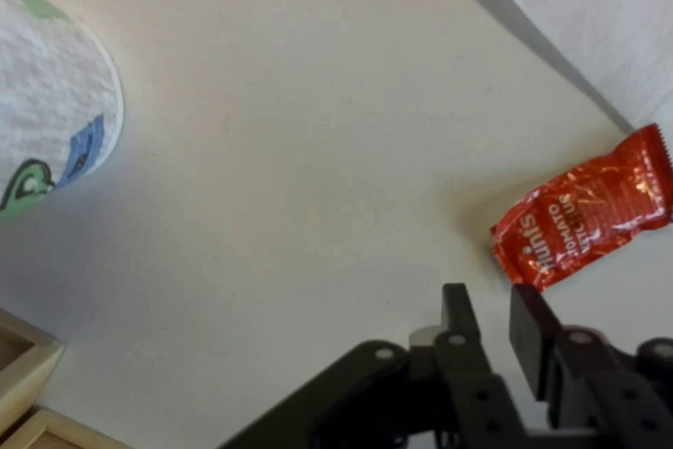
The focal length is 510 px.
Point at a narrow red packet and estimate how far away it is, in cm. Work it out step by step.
Pixel: (610, 199)
Opposite edges: (497, 258), (672, 167)
Size in the image = √((672 − 497)² + (258 − 167)²) = 197 px
Real size ≈ 6.9 cm
Depth = focal length × real size / size in the image = 510 × 6.9 / 197 = 17.9 cm
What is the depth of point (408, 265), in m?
0.192
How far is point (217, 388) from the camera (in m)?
0.204
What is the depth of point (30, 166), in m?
0.120
